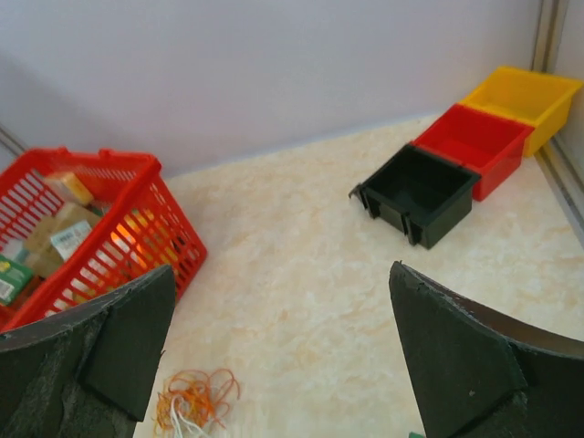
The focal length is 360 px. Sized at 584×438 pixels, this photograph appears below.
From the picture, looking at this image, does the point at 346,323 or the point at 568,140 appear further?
the point at 568,140

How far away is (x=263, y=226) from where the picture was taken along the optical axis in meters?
0.715

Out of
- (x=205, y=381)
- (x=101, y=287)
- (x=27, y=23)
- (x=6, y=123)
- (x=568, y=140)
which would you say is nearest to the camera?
(x=101, y=287)

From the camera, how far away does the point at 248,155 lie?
0.888 meters

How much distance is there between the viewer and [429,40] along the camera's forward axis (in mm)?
652

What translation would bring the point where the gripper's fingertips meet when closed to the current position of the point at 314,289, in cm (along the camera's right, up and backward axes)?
(4.0, -9.0, -43.2)

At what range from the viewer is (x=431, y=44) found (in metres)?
0.656

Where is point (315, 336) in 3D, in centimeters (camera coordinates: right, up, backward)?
(3.5, -17.0, -53.1)

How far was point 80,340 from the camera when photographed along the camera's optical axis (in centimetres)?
7.9

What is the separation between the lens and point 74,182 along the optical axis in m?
0.737

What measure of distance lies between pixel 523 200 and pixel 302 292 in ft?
1.231

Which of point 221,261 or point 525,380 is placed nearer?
point 525,380

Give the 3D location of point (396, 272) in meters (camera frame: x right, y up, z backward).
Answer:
(0.042, -0.020, -0.142)

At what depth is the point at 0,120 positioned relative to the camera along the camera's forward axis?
879 mm

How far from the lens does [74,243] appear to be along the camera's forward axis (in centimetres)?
66.4

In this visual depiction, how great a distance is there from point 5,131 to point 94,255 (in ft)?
2.198

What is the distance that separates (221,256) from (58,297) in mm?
299

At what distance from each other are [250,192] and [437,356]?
716 millimetres

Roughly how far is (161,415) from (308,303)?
274mm

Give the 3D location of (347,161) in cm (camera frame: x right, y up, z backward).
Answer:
(11.6, 12.7, -74.8)

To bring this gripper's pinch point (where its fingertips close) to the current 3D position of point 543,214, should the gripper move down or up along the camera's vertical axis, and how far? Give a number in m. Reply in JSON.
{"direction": "up", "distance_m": 0.031}

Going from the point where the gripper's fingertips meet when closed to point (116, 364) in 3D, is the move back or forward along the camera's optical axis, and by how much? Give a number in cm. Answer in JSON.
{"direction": "back", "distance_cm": 5.3}

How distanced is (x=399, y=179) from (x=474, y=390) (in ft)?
1.982

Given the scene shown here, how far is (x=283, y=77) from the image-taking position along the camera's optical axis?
0.733 meters

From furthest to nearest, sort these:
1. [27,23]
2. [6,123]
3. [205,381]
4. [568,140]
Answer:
[6,123] → [27,23] → [568,140] → [205,381]

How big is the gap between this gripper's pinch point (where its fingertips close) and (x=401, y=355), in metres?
0.388

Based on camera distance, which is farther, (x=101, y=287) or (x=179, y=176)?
(x=179, y=176)
